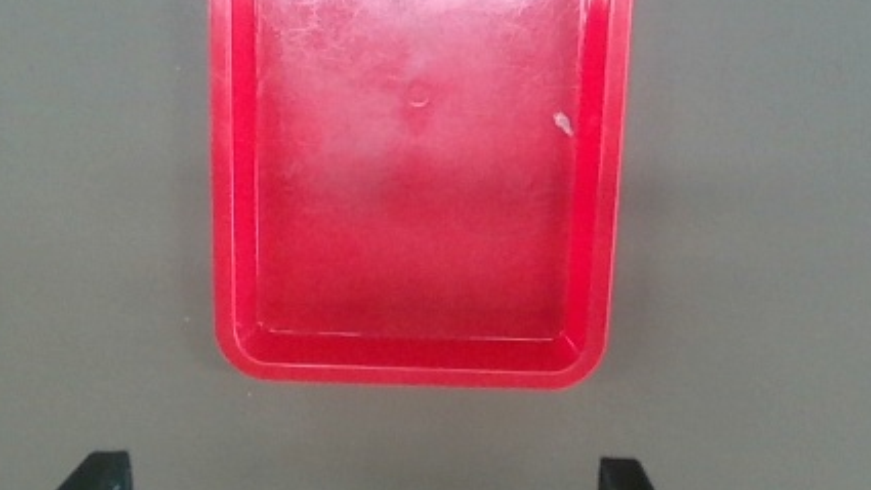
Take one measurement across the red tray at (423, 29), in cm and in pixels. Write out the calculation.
Actual span ≈ 26.1 cm
Edges: (214, 122), (622, 134)
Span in pixels = √((622 − 214)² + (134 − 122)²) = 408 px
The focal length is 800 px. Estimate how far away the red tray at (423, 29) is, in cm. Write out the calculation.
Depth = focal length × actual span ÷ span in pixels = 800 × 26.1 ÷ 408 = 51.2 cm
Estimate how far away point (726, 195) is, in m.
0.543
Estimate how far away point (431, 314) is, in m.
0.560
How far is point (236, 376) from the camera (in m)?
0.572
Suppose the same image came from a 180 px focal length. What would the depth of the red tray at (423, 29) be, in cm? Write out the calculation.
Depth = focal length × actual span ÷ span in pixels = 180 × 26.1 ÷ 408 = 11.5 cm
